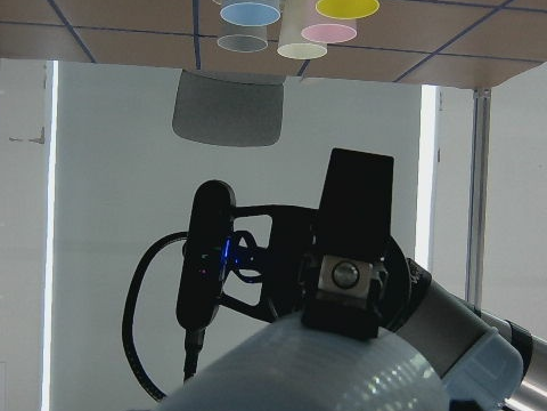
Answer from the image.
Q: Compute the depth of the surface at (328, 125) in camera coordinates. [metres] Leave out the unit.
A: 2.492
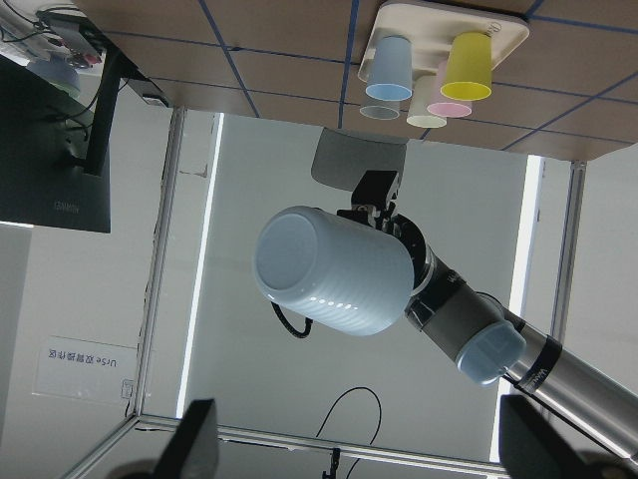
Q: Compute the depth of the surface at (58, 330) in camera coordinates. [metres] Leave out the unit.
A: 2.519
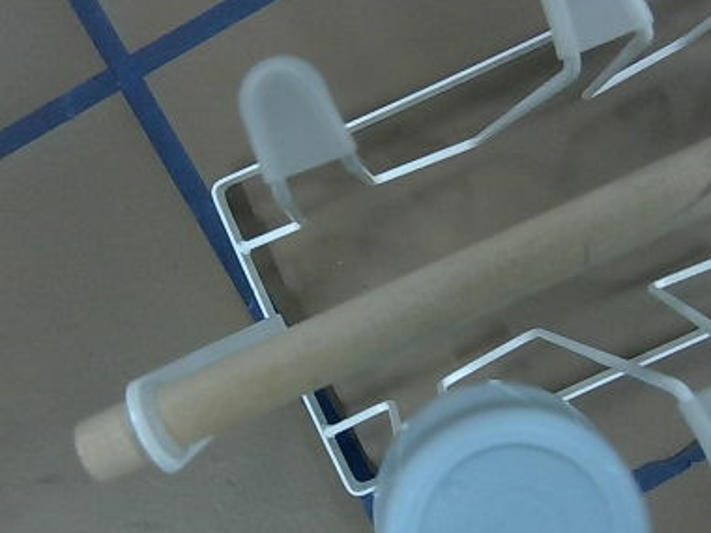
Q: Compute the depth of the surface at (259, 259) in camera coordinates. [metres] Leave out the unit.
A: 0.343
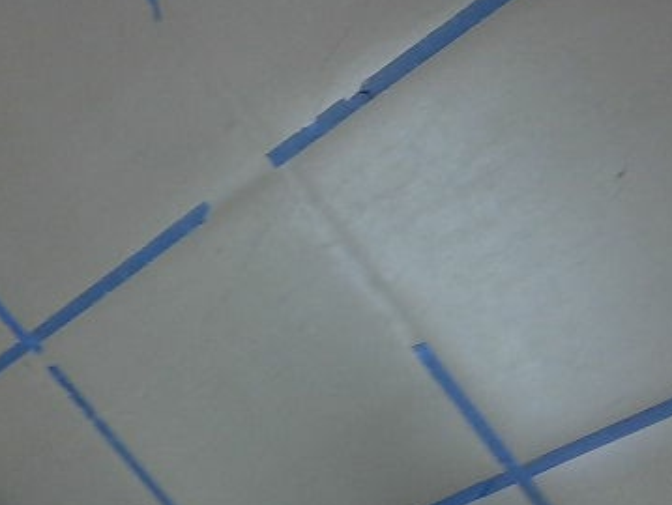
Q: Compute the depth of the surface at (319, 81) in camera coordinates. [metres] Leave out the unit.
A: 0.474
